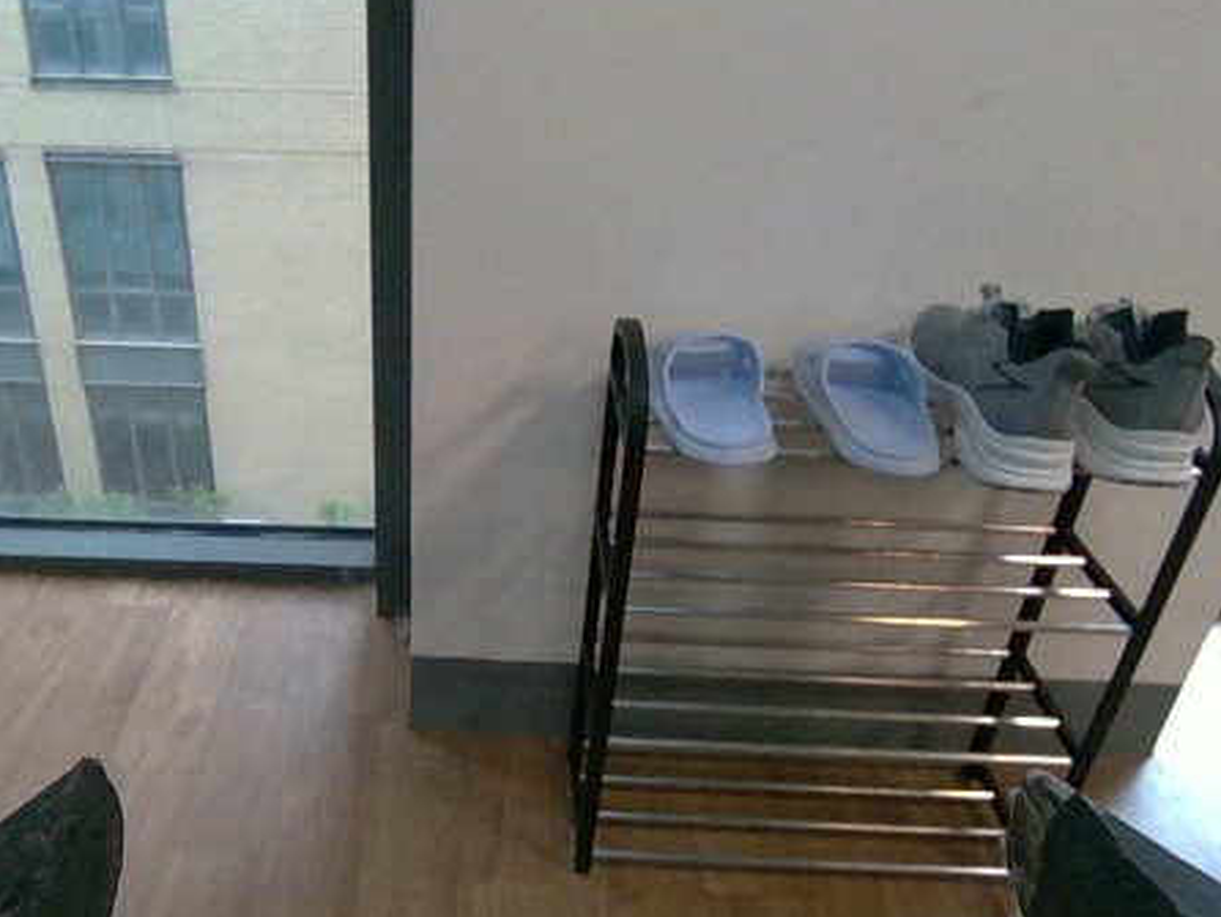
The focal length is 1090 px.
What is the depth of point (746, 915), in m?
1.065
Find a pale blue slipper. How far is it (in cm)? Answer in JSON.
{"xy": [710, 376], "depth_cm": 93.4}
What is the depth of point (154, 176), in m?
1.339
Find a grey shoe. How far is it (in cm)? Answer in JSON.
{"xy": [1008, 370], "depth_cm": 84.2}
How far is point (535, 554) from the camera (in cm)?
109.1
